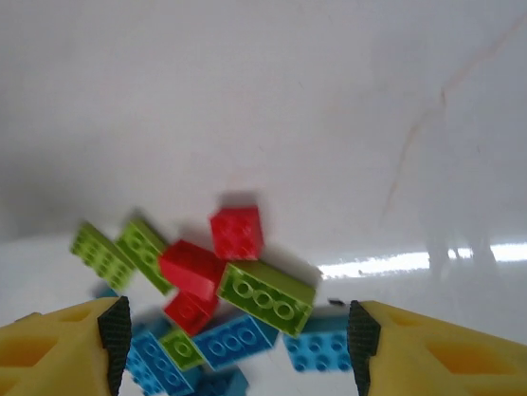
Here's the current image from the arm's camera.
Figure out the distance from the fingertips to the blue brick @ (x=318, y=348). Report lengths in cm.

19

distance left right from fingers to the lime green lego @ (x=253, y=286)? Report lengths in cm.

right: 1

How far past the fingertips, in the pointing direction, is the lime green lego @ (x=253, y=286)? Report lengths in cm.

13

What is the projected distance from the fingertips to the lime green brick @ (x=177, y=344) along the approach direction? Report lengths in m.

0.15

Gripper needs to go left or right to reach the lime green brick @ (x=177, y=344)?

left

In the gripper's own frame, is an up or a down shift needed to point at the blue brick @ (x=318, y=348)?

down

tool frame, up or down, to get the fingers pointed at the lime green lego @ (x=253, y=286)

down

